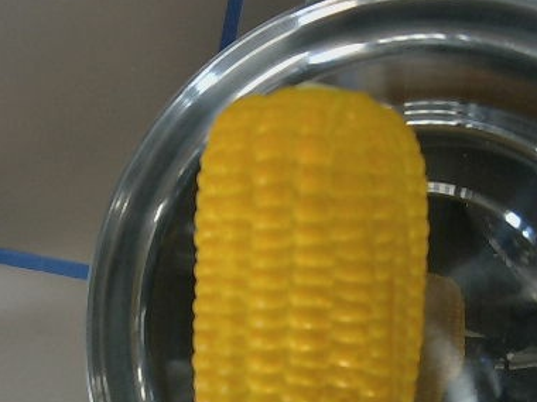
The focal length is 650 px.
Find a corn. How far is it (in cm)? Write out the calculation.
Pixel: (311, 212)
Edge pixels: (193, 338), (419, 342)
Size in pixels = sqrt((419 - 193)**2 + (342 - 338)**2) = 226 px
Physical size ~ 4.6 cm
Distance = focal length * physical size / size in pixels = 650 * 4.6 / 226 = 13.2 cm
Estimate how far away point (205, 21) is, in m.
0.421
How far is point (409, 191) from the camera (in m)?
0.134
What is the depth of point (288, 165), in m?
0.128
